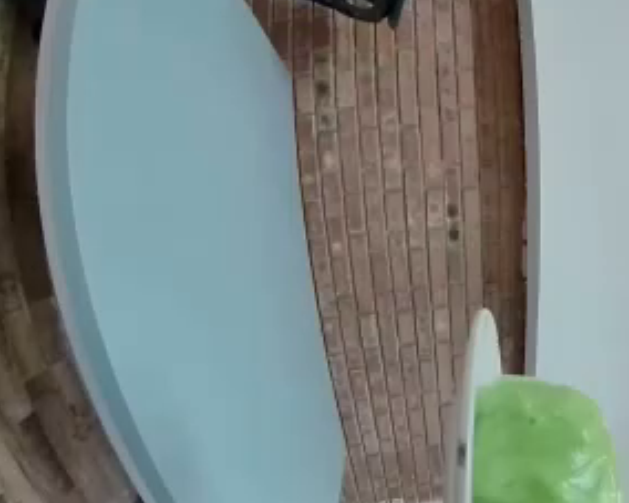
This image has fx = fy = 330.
Point (561, 96) is less than 390mm from camera, true?
A. No
B. Yes
A.
How much farther from the camera is point (339, 422) than the cabbage seen at (548, 455)?
A. 576mm
B. 965mm
B.
Point (583, 313) is how far from point (388, 173)?
A. 708mm
B. 4601mm
C. 2466mm
D. 1321mm
A.
depth of point (388, 173)
A. 973mm
B. 1640mm
C. 4662mm
D. 2765mm
A.
